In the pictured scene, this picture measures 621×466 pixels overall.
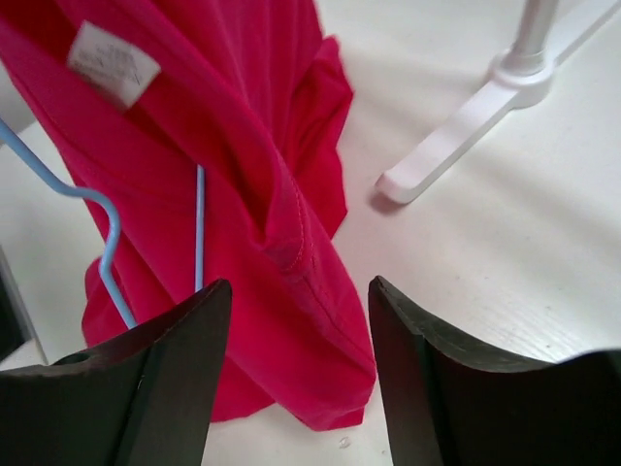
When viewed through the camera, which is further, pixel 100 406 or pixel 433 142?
pixel 433 142

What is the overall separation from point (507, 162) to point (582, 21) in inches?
6.93

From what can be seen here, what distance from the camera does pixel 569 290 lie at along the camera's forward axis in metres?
0.273

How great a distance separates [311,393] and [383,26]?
45.3 centimetres

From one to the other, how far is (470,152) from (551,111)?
0.087 m

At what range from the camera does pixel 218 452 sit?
0.278 m

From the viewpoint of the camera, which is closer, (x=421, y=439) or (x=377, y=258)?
(x=421, y=439)

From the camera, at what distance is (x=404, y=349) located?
0.090 meters

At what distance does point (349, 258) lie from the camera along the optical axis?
33.1 cm

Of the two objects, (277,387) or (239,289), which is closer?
(239,289)

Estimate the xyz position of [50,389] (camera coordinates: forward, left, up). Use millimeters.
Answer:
(47, 33, -19)

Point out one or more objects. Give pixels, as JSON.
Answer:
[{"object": "white neck label", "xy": [111, 63]}]

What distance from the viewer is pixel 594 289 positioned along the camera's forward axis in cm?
26.9

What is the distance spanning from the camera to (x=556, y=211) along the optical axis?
305mm

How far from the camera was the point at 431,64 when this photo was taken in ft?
1.396

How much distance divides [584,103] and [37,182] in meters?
0.639

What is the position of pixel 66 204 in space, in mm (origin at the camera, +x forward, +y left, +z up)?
(466, 302, 39)

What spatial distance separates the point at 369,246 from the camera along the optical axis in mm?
332
